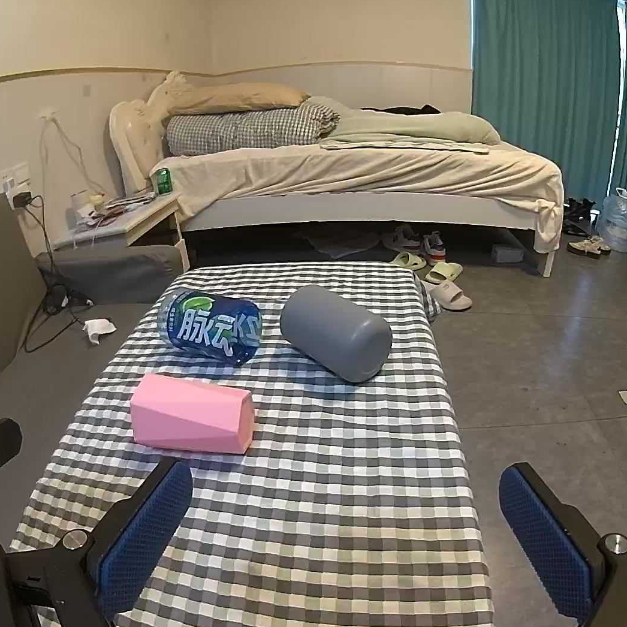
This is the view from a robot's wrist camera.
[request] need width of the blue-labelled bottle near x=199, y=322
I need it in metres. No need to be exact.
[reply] 0.07m
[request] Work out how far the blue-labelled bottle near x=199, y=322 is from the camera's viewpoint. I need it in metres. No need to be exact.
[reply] 0.37m
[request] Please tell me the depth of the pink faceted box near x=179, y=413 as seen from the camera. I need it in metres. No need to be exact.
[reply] 0.27m
